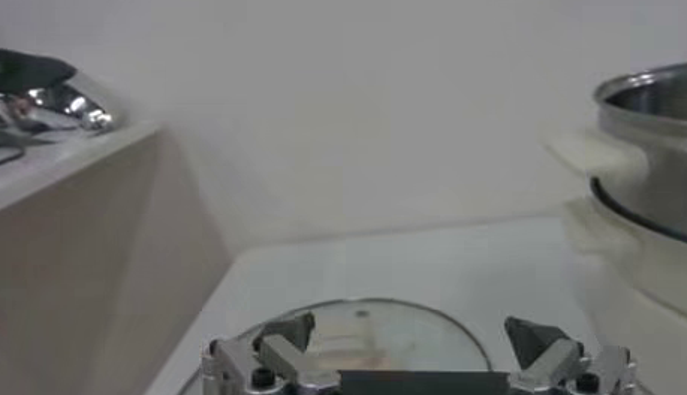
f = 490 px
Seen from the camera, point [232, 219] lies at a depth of 75 cm.
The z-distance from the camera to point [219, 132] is 71 cm.
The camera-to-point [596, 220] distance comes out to 35 cm.
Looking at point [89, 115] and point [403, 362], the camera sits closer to point [403, 362].
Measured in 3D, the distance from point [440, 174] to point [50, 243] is 61 cm.
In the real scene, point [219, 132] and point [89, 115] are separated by 16 cm, point to point.
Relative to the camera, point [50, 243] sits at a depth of 81 cm.
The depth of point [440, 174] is 68 cm.
